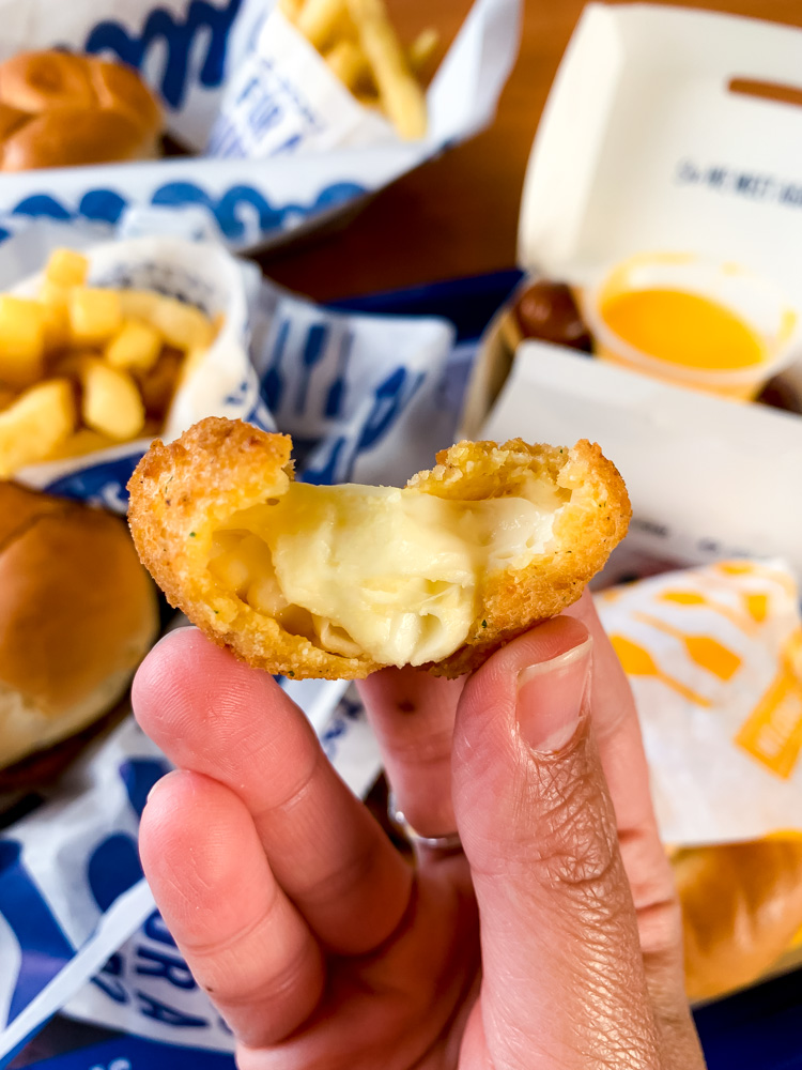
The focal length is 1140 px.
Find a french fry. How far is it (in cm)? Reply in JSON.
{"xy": [169, 318], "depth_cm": 37.7}
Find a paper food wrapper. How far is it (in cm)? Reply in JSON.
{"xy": [290, 102], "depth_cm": 46.7}
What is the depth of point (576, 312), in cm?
40.5
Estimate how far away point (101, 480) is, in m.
0.368
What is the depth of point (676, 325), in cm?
40.1
